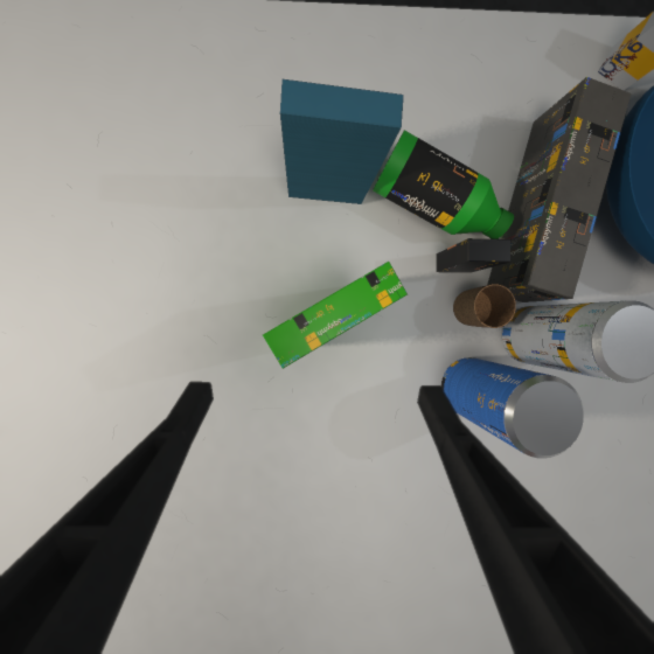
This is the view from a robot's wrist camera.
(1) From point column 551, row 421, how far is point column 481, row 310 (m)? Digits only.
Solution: 0.144
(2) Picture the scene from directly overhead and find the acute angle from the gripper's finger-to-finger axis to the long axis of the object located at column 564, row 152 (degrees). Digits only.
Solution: 75
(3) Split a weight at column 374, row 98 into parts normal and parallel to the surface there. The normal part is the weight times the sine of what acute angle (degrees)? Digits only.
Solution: 90
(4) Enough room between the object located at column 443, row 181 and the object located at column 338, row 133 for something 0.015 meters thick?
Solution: no
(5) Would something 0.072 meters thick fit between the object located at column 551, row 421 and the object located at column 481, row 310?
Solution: no
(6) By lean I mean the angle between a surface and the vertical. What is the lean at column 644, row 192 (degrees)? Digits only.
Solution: 90
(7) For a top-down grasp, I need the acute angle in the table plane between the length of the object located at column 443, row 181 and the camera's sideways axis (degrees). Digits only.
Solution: 27
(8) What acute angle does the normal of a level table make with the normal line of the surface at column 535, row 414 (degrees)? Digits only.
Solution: 0
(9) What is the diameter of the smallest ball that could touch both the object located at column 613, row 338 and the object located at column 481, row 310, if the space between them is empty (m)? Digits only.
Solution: 0.020
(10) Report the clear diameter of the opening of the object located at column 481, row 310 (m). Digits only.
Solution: 0.042
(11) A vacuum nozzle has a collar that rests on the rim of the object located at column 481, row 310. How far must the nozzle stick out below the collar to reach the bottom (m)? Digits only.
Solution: 0.039
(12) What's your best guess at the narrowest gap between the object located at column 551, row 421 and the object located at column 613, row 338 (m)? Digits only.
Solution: 0.026
